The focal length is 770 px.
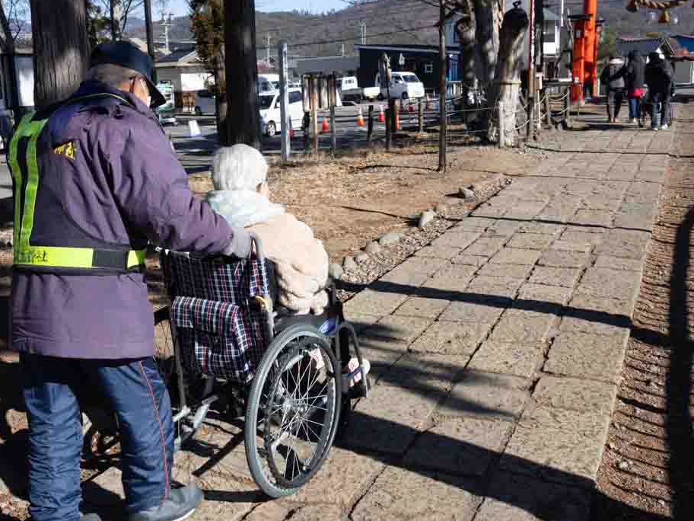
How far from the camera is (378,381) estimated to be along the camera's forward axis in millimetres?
4074

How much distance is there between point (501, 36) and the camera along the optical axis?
14105 millimetres

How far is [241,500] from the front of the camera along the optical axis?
2.92 meters

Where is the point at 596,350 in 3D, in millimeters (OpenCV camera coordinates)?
(1367, 495, 4463)

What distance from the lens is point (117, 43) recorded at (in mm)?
2504

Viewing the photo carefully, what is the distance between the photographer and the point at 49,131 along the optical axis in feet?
7.45

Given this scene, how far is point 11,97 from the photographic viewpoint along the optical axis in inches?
272

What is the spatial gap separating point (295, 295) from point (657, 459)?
1.66 m

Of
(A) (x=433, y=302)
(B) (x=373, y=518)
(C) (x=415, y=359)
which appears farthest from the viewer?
(A) (x=433, y=302)

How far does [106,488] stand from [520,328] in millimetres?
2769

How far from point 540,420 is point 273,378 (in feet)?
4.70

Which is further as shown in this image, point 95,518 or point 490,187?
point 490,187

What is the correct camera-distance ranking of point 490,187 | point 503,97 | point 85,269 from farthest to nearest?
1. point 503,97
2. point 490,187
3. point 85,269

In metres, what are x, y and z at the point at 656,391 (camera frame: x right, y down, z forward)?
(1.53, 0.65, 4.06)

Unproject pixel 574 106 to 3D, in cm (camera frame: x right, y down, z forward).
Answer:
(695, -475, 2441)

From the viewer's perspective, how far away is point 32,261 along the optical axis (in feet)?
7.47

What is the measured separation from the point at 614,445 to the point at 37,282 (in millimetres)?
2518

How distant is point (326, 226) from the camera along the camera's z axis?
25.5ft

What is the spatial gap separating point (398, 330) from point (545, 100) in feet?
45.7

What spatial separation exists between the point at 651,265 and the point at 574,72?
65.7 ft

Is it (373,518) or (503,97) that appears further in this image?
(503,97)

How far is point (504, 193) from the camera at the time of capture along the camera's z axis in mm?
9727

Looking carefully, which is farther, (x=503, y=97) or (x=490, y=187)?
(x=503, y=97)
